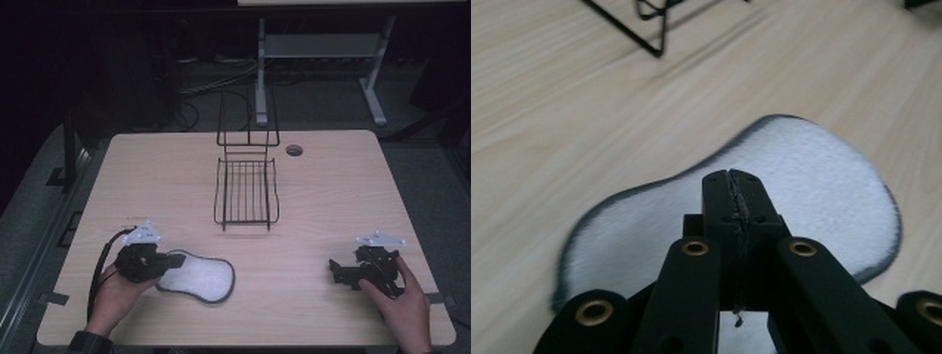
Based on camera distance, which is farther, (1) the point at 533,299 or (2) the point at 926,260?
(2) the point at 926,260

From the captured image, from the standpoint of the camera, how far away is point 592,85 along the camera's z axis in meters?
0.186

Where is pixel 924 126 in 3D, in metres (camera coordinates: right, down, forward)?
(0.156, -0.036, 0.230)

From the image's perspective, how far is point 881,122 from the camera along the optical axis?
22.1 centimetres

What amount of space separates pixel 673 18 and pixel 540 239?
17.7 cm

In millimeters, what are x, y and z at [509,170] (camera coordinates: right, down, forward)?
(-95, -3, 151)

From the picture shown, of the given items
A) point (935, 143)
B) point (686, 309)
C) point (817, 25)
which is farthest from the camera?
point (817, 25)

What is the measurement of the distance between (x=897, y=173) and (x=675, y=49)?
0.164m

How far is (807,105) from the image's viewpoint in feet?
0.705

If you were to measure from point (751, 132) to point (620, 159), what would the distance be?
0.079 meters

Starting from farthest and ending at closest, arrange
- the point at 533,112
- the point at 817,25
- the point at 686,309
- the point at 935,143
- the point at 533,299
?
the point at 817,25, the point at 935,143, the point at 533,112, the point at 533,299, the point at 686,309

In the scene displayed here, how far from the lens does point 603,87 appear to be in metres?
0.186

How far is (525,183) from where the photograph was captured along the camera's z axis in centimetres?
14.9

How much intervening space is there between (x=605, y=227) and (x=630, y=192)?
0.070ft

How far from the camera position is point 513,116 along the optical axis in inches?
6.50

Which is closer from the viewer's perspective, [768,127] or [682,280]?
[682,280]

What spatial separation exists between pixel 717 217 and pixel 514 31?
0.193 meters

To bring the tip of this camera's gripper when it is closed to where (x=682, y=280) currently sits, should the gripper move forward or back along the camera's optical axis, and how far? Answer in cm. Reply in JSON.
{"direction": "back", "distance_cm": 5.1}

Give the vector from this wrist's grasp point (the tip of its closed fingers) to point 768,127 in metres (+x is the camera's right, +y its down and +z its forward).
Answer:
(0.030, -0.036, 0.082)

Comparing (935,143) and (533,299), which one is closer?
(533,299)

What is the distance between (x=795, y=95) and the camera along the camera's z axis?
21.7 cm

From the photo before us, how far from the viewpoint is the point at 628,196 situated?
157 millimetres

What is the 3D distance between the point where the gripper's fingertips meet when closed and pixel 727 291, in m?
0.038

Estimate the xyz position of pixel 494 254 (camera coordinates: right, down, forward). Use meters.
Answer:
(-0.090, 0.033, 0.132)

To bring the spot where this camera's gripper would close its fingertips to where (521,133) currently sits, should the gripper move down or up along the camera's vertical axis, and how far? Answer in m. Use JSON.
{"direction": "up", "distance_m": 0.029}

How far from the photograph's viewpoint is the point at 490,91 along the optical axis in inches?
6.67

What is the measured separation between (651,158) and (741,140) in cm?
5.4
